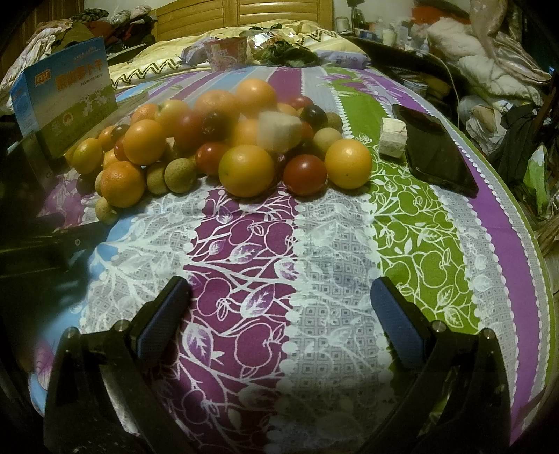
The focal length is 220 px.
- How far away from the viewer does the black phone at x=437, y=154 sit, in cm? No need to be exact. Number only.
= 16
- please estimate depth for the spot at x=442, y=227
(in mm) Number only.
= 110
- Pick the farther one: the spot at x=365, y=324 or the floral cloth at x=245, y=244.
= floral cloth at x=245, y=244
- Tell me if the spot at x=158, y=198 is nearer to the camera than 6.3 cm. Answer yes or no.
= no
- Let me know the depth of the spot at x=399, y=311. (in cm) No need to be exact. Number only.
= 7
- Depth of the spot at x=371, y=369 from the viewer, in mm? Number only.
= 69
